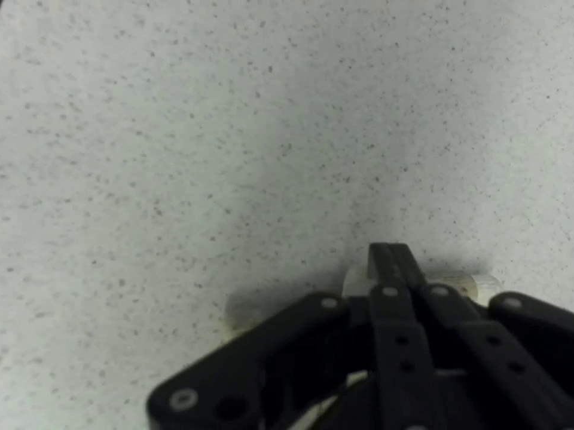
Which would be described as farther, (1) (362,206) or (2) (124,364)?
(1) (362,206)

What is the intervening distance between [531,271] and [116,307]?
24.6 cm

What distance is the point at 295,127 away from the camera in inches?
8.08

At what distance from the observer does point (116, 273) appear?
179 millimetres

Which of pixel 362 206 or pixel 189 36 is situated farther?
pixel 362 206

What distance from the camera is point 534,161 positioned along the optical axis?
27.1 cm

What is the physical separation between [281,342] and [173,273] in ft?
0.32

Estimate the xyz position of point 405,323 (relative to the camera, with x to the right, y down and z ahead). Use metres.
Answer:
(0.028, 0.026, 0.103)

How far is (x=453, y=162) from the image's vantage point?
24.4cm

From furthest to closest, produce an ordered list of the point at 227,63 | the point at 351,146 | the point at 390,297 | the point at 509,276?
the point at 509,276 > the point at 351,146 > the point at 227,63 > the point at 390,297

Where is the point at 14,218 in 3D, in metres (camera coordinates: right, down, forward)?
(-0.099, 0.001, 0.164)

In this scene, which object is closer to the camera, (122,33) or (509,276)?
(122,33)

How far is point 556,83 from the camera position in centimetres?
27.5

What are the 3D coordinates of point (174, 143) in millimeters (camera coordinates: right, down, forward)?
(-47, -30, 184)

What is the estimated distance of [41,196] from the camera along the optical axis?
0.17 m

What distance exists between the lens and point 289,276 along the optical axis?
0.21 m

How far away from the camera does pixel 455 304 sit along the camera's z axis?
0.393ft

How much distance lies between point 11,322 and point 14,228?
0.114ft

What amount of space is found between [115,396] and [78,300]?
0.04m

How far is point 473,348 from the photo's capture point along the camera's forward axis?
0.09 meters

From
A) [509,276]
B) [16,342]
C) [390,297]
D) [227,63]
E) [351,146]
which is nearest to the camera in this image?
[390,297]

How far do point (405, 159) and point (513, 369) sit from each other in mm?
158

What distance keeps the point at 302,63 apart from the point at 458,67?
9.6cm
